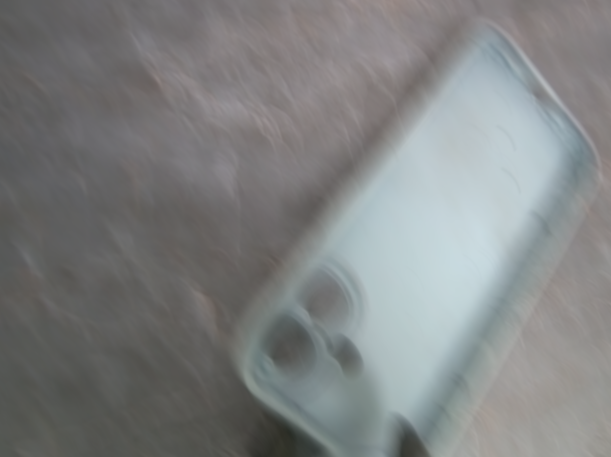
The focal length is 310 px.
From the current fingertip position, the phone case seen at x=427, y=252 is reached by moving 3.4 cm right, 3.7 cm up and 4.3 cm forward.
